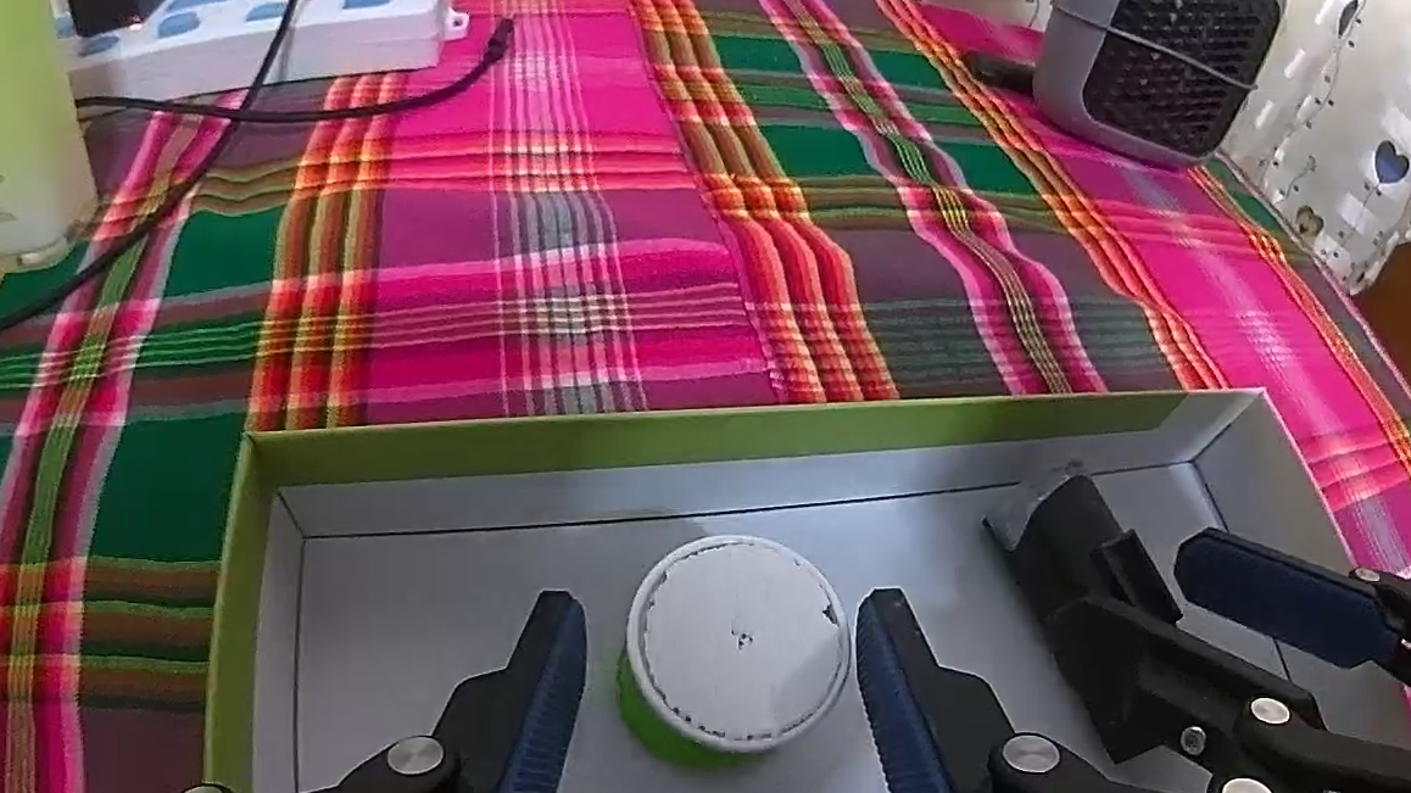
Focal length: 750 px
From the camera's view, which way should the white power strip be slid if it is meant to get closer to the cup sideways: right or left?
Right.
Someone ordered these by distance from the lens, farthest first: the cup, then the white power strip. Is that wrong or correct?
Wrong.
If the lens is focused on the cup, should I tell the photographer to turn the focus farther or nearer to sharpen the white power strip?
Farther.
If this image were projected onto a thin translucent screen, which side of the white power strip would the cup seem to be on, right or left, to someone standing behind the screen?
Left.
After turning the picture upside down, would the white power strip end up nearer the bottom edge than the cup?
Yes.
